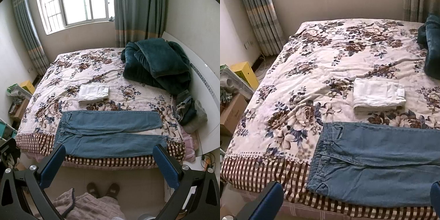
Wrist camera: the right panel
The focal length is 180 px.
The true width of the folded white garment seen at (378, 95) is 28.1 centimeters.
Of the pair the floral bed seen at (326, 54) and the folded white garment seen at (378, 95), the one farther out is the floral bed.
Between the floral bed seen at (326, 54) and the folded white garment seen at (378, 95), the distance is 59.5 centimeters.
